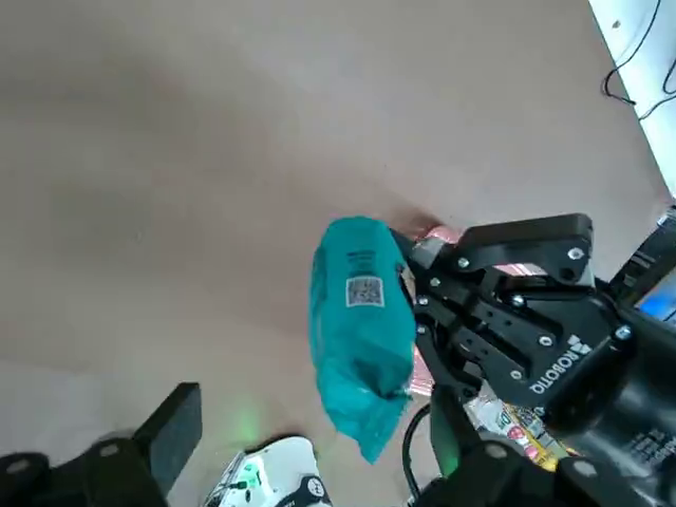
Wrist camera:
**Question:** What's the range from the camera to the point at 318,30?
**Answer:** Approximately 47.7 cm

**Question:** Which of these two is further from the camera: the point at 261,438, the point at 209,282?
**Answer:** The point at 261,438

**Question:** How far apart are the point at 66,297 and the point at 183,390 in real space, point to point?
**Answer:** Approximately 47.0 cm

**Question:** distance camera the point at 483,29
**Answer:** Approximately 57.2 cm

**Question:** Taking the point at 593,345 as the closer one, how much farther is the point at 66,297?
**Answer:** Approximately 30.7 cm

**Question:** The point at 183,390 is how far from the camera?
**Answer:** Approximately 13.3 cm

